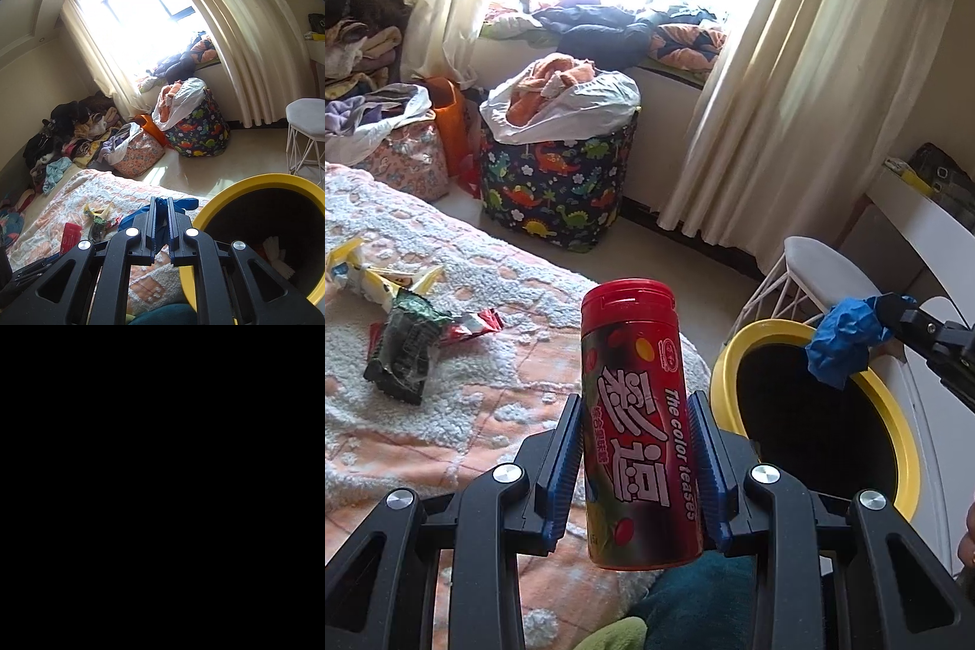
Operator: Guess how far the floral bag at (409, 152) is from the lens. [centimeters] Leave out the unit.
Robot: 96
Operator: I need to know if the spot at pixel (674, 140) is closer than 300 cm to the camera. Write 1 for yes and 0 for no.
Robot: 1
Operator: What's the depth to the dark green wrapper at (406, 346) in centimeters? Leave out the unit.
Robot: 21
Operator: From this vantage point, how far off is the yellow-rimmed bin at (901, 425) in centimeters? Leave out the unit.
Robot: 35
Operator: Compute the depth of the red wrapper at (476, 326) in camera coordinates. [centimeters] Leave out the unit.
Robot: 26
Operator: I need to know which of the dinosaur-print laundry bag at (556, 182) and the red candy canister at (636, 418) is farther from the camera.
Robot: dinosaur-print laundry bag
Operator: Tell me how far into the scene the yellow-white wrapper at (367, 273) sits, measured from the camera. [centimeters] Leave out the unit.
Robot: 23
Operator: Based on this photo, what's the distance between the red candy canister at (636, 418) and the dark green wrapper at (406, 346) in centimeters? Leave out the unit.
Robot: 20
